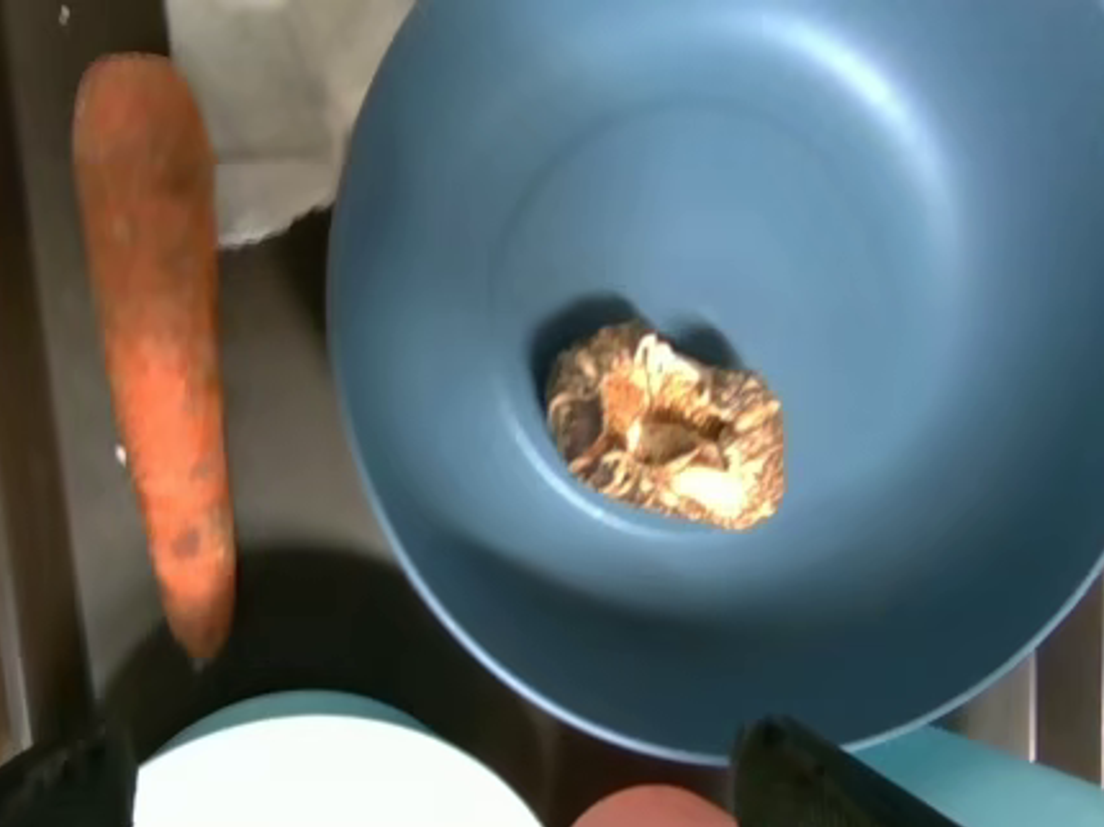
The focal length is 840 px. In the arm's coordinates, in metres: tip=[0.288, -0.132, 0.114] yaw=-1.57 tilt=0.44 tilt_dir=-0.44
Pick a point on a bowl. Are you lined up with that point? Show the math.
Bowl: at (858, 188)
Going straight down, the gripper lands at: (343, 565)
Offset right in the picture ≈ 0.138 m
Offset up in the picture ≈ 0.102 m
Picture right, in the arm's axes = (cos(yaw), sin(yaw)) = (cos(-1.57), sin(-1.57)) = (0.001, -1.000)
Picture up, in the arm's axes = (-sin(yaw), cos(yaw)) = (1.000, 0.001)
Move = offset right * picture right + offset up * picture up = 0.138 * (0.001, -1.000) + 0.102 * (1.000, 0.001) = (0.102, -0.138) m
New position = tip + move = (0.288, -0.132) + (0.102, -0.138) = (0.390, -0.270) m
Length of the move = sqrt(0.102^2 + (-0.138)^2) = 0.172 m
Lined up (within 0.02 m)? 0.172 >= 0.02, so no
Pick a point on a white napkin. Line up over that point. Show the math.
White napkin: at (276, 60)
Going straight down, the gripper lands at: (343, 565)
Offset right in the picture ≈ -0.018 m
Offset up in the picture ≈ 0.122 m
Picture right, in the arm's axes = (cos(yaw), sin(yaw)) = (cos(-1.57), sin(-1.57)) = (0.001, -1.000)
Picture up, in the arm's axes = (-sin(yaw), cos(yaw)) = (1.000, 0.001)
Move = offset right * picture right + offset up * picture up = -0.018 * (0.001, -1.000) + 0.122 * (1.000, 0.001) = (0.122, 0.018) m
New position = tip + move = (0.288, -0.132) + (0.122, 0.018) = (0.410, -0.114) m
Length of the move = sqrt(0.122^2 + 0.018^2) = 0.123 m
Lined up already (within 0.02 m)? 0.123 >= 0.02, so no
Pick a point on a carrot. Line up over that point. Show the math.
Carrot: at (139, 129)
Going straight down, the gripper lands at: (343, 565)
Offset right in the picture ≈ -0.045 m
Offset up in the picture ≈ 0.096 m
Picture right, in the arm's axes = (cos(yaw), sin(yaw)) = (cos(-1.57), sin(-1.57)) = (0.001, -1.000)
Picture up, in the arm's axes = (-sin(yaw), cos(yaw)) = (1.000, 0.001)
Move = offset right * picture right + offset up * picture up = -0.045 * (0.001, -1.000) + 0.096 * (1.000, 0.001) = (0.096, 0.045) m
New position = tip + move = (0.288, -0.132) + (0.096, 0.045) = (0.384, -0.087) m
Length of the move = sqrt(0.096^2 + 0.045^2) = 0.106 m
Lined up already (within 0.02 m)? 0.106 >= 0.02, so no
